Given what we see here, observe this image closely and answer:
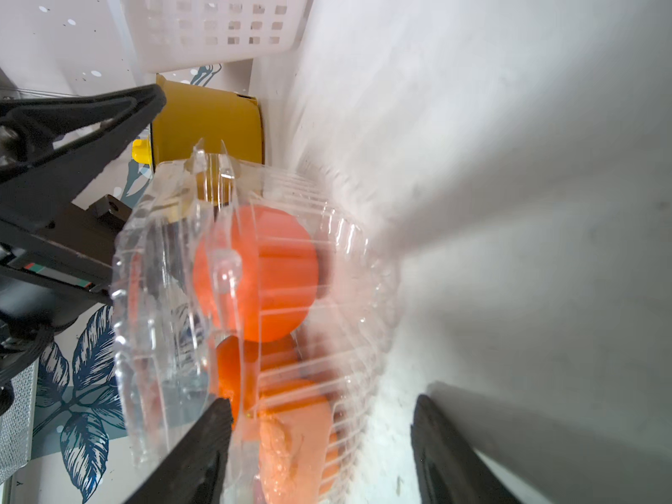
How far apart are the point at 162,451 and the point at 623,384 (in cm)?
14.2

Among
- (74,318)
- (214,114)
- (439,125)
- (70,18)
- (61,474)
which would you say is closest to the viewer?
(439,125)

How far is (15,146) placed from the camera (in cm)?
11.9

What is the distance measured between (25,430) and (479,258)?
2.046 feet

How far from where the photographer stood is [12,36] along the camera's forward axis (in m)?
0.380

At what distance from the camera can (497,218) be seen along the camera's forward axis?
7.1 centimetres

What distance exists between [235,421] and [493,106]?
4.60 inches

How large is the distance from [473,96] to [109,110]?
0.160 m

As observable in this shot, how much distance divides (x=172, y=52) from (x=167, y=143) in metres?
0.153

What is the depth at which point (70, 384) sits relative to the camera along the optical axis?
17.72 inches

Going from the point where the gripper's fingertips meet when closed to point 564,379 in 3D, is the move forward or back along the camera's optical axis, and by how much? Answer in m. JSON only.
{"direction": "back", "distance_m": 0.035}

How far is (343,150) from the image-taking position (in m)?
0.144

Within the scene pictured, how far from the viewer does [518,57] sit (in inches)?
2.49

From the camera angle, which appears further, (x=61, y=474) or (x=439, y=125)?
(x=61, y=474)

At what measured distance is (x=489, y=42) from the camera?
6.9cm

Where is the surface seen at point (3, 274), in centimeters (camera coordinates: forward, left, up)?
(11.8, 14.9, -0.9)

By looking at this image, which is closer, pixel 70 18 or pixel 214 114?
pixel 214 114

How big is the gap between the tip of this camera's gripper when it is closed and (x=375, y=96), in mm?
110

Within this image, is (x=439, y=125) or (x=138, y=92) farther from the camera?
(x=138, y=92)

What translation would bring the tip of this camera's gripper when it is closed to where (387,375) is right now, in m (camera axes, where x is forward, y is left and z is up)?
(0.024, -0.025, 0.002)

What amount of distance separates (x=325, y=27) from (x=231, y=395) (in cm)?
18.7

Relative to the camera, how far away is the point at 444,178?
84 mm

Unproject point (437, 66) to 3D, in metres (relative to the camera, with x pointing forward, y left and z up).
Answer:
(0.082, -0.029, 0.050)

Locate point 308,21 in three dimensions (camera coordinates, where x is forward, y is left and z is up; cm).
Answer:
(19.2, 2.0, 14.8)

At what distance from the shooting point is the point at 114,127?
0.125 m

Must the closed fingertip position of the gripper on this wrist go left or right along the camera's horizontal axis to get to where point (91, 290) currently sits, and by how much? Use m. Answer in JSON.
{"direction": "left", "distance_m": 0.132}

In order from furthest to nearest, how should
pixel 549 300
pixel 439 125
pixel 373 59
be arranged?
pixel 373 59 → pixel 439 125 → pixel 549 300
